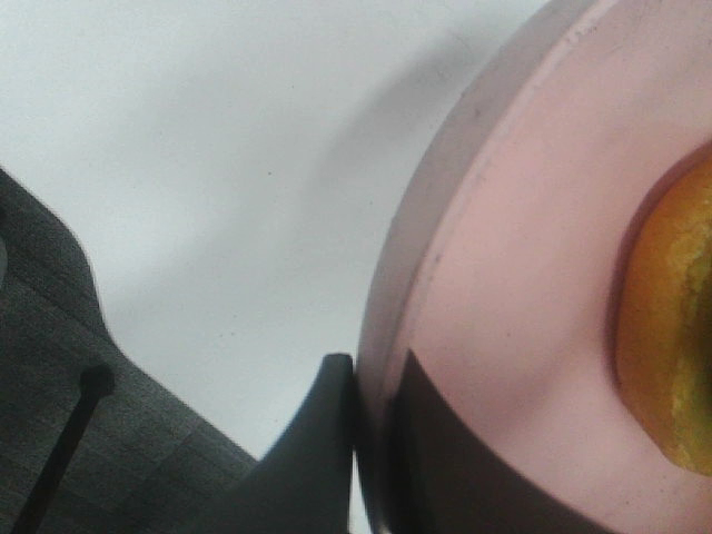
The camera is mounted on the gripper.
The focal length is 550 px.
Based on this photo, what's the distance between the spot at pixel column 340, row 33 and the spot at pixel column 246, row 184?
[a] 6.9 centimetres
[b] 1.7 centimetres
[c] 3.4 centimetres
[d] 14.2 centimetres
a
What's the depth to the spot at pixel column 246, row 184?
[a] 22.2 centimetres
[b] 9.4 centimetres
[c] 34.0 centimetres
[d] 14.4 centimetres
a
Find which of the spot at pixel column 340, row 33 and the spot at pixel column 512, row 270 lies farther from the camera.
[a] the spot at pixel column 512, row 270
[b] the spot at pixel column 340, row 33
b
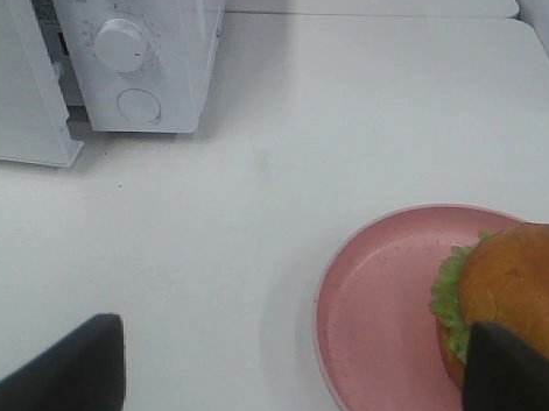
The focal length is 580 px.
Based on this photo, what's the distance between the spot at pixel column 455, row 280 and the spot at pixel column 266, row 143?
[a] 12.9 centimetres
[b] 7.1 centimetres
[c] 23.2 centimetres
c
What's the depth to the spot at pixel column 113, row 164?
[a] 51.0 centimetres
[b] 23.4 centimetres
a
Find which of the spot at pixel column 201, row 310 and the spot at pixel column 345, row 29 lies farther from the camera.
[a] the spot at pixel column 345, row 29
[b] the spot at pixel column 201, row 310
a
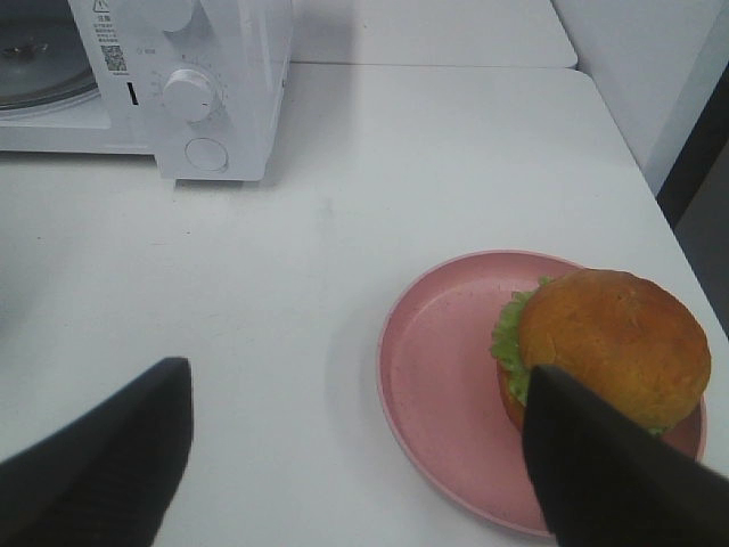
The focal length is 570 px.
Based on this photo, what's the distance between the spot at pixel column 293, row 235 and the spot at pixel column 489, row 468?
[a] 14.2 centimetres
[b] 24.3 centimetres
b
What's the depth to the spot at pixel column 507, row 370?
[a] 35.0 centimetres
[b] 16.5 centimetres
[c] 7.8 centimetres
a
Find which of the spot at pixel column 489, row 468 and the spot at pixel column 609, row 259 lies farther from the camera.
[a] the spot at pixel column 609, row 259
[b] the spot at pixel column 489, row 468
a
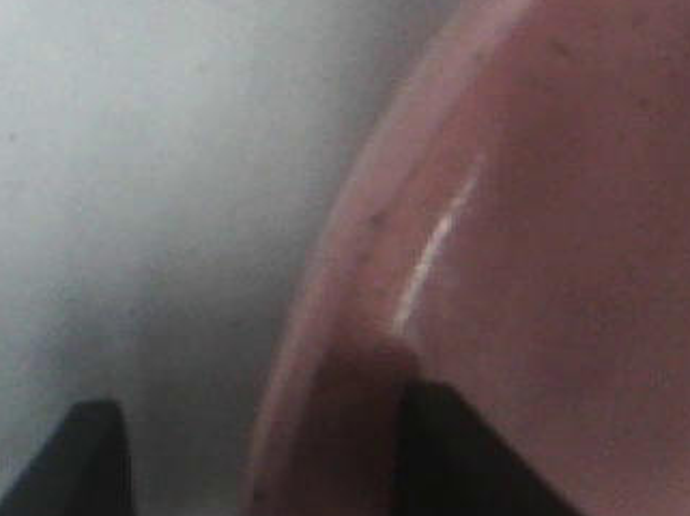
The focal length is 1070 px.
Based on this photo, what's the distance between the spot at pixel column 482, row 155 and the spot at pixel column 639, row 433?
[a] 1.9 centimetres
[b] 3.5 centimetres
b
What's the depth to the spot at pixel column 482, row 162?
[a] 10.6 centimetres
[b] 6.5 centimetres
a
